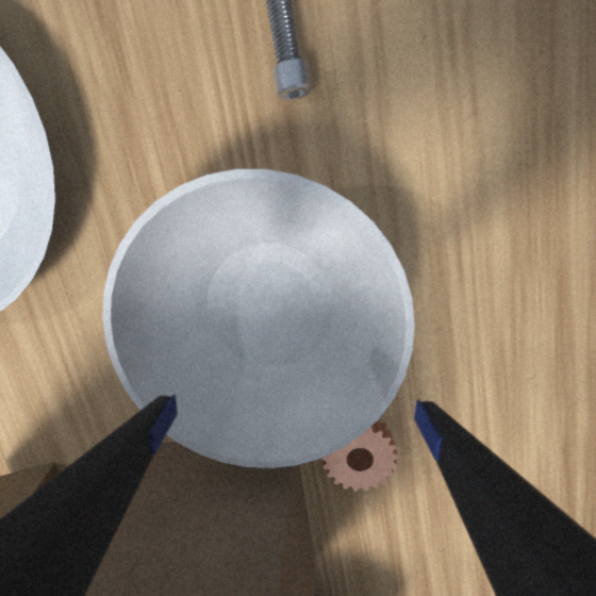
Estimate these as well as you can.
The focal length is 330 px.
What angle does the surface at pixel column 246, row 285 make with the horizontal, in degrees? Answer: roughly 0 degrees
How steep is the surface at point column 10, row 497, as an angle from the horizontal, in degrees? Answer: roughly 90 degrees
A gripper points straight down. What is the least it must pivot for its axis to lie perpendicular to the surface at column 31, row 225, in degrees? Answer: roughly 35 degrees
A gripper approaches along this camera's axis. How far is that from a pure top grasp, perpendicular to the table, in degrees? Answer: roughly 14 degrees
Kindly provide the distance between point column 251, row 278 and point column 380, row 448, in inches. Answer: roughly 4.3 inches
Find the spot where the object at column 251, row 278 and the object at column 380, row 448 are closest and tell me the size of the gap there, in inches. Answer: roughly 0.9 inches
